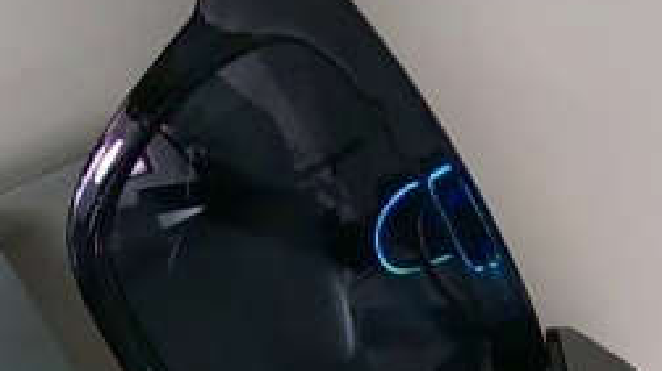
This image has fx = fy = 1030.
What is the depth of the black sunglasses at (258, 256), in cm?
13.5
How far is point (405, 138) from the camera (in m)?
0.129
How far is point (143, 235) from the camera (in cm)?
13.1
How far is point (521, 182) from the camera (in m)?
0.248
